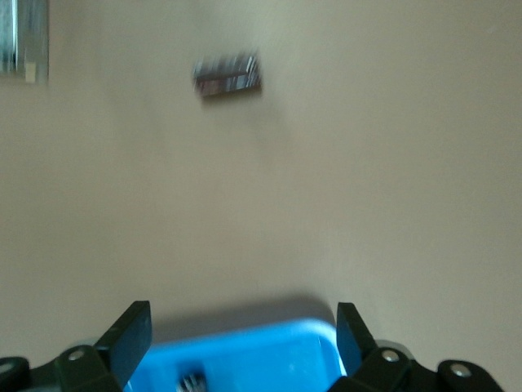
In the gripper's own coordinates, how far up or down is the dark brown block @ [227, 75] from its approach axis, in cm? You'd move 16.2 cm up.
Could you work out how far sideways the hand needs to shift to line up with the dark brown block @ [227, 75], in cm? About 2.2 cm left, I think.
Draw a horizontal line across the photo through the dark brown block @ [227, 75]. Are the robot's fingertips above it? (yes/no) No.
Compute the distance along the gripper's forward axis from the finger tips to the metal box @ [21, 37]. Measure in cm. 13.8 cm.
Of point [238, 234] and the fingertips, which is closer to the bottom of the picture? The fingertips are nearer the bottom of the picture than point [238, 234].
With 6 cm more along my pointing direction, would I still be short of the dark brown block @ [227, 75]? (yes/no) Yes
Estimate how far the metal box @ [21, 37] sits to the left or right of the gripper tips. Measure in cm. Approximately 20.9 cm left.
